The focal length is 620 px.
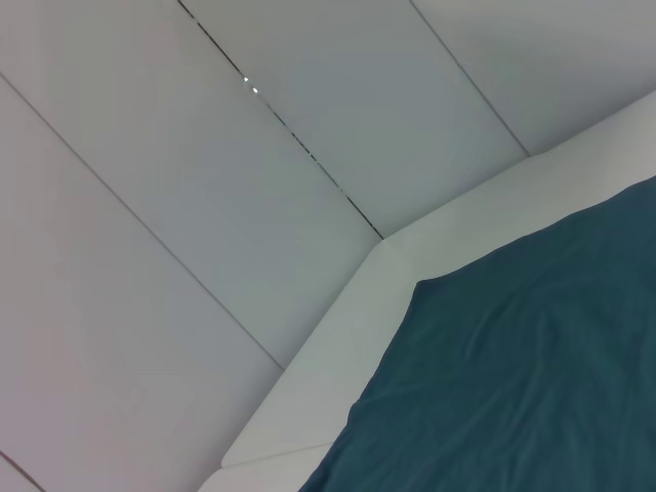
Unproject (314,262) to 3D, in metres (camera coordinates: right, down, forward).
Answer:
(-0.038, 0.027, 1.217)

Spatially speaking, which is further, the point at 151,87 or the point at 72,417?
the point at 151,87

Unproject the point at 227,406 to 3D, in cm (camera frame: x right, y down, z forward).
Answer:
(-17.7, 26.2, 103.8)

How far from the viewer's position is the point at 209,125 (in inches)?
45.21

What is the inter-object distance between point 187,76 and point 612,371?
3.008 feet

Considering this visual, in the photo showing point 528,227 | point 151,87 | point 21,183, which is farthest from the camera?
point 151,87

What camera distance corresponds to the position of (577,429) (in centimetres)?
44.3

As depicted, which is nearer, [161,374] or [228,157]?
[161,374]

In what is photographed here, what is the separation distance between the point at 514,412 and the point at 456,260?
40.2 centimetres

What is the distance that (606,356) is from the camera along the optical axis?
0.485 metres

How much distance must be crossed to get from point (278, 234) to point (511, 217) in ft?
1.560

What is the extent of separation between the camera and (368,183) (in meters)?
1.239

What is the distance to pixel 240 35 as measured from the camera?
1.157 m

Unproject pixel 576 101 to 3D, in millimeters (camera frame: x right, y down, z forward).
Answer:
(359, -218, 927)

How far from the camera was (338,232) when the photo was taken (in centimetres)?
126.8

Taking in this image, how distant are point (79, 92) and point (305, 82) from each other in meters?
0.390

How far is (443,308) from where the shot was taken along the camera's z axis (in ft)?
2.588

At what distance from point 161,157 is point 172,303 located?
0.838 feet

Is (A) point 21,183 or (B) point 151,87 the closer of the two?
(A) point 21,183

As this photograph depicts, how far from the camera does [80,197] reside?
0.982 meters

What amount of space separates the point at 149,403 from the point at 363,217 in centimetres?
57.6

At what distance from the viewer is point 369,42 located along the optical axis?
1.035 metres

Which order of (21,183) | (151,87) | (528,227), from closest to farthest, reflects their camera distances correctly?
(528,227) < (21,183) < (151,87)
